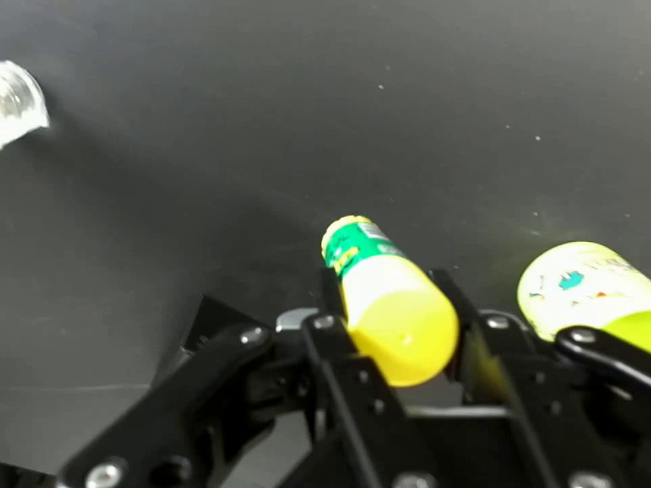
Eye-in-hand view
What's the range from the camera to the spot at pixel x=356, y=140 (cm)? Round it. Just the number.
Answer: 37
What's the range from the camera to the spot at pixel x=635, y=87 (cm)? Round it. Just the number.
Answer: 36
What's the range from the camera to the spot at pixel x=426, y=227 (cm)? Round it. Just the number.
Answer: 40
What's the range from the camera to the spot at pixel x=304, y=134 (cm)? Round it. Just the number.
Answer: 37
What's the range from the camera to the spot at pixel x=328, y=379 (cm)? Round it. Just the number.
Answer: 10
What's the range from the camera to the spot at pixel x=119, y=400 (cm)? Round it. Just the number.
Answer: 47
